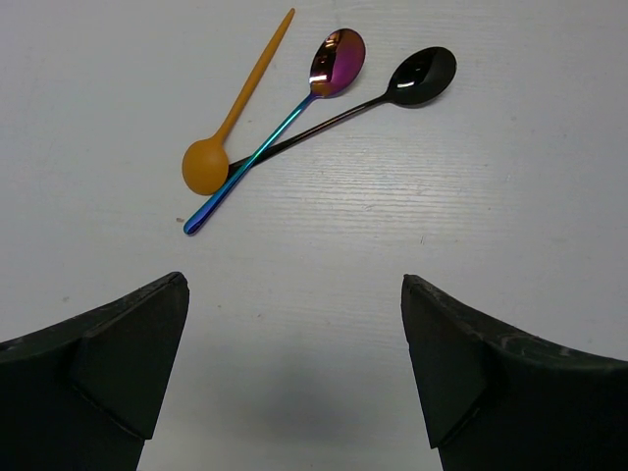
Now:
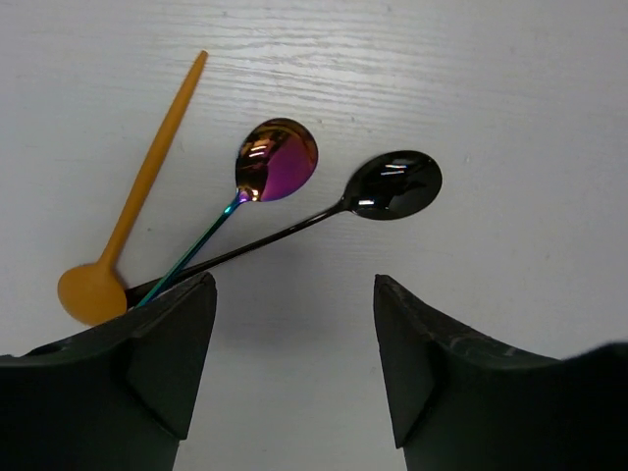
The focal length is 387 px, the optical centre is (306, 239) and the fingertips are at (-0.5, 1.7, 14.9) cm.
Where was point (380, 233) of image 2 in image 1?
[415, 119]
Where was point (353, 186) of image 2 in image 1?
[391, 79]
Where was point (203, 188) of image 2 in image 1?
[287, 91]
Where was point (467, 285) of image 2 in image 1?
[494, 160]
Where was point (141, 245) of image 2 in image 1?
[243, 132]
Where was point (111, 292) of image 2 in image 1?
[219, 165]
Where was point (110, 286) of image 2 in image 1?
[219, 159]
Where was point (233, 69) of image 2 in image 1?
[310, 16]
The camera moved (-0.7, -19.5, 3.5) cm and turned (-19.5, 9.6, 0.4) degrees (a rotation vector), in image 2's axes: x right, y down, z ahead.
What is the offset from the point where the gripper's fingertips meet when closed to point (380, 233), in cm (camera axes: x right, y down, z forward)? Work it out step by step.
Same point in image 1: (415, 119)
Lens distortion: small
With the camera's turn undone = (415, 119) rotated by (19.5, -9.6, -0.4) degrees = (359, -42)
Parallax in y = -42 - 233 = -275 px
Pixels from centre = -42 - 239 = -281 px
Depth = (focal length * move down - pixels from centre * move ahead) / parallax = (387 * (-19.5) - (-281) * 3.5) / (-275) = (-7546.5 - (-983.5)) / (-275) = -6563 / (-275) = 23.9 cm
Right of the camera = (x - centre x) * depth / focal length = (380 - 306) * 23.9 / 387 = 4.6 cm
Down from the camera = (y - centre y) * depth / focal length = (233 - 239) * 23.9 / 387 = -0.4 cm
Offset = (right, down, depth) - fingertips = (4.6, -0.4, 23.9) - (-0.5, 1.7, 14.9) = (5.1, -2.1, 9.0) cm
Would closing now pinch that exact spot? no
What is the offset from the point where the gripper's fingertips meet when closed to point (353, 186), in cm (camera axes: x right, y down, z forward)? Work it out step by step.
Same point in image 1: (391, 79)
Lens distortion: small
With the camera's turn undone = (391, 79) rotated by (19.5, -9.6, -0.4) degrees = (334, -102)
Parallax in y = -102 - 186 = -288 px
Pixels from centre = -102 - 239 = -341 px
Depth = (focal length * move down - pixels from centre * move ahead) / parallax = (387 * (-19.5) - (-341) * 3.5) / (-288) = (-7546.5 - (-1193.5)) / (-288) = -6353 / (-288) = 22.1 cm
Right of the camera = (x - centre x) * depth / focal length = (353 - 306) * 22.1 / 387 = 2.7 cm
Down from the camera = (y - centre y) * depth / focal length = (186 - 239) * 22.1 / 387 = -3.0 cm
Offset = (right, down, depth) - fingertips = (2.7, -3.0, 22.1) - (-0.5, 1.7, 14.9) = (3.2, -4.7, 7.2) cm
Would closing now pinch that exact spot? no
